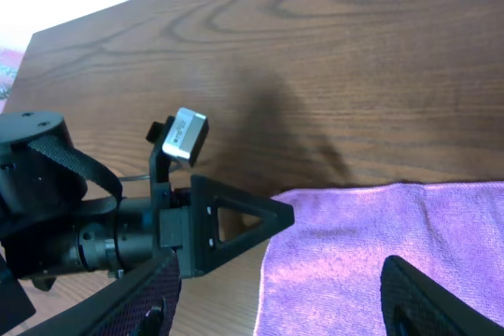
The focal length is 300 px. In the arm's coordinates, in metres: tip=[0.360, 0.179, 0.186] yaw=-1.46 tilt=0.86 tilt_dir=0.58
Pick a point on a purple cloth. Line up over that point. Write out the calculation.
Purple cloth: at (483, 234)
Spot straight below the gripper: (385, 269)
Gap right in the image ≈ 0.076 m
Gap up in the image ≈ 0.027 m
Image right, in the arm's axes = (cos(yaw), sin(yaw)) = (cos(-1.46), sin(-1.46)) = (0.111, -0.994)
Image up, in the arm's axes = (-sin(yaw), cos(yaw)) = (0.994, 0.111)
Move = gap right × image right + gap up × image up = 0.076 × (0.111, -0.994) + 0.027 × (0.994, 0.111) = (0.035, -0.073) m
Target = tip + move = (0.360, 0.179) + (0.035, -0.073) = (0.395, 0.106) m
Length of the move = √(0.035² + (-0.073)²) = 0.081 m
Lined up before the move (within 0.02 m)? 0.081 ≥ 0.02, so no
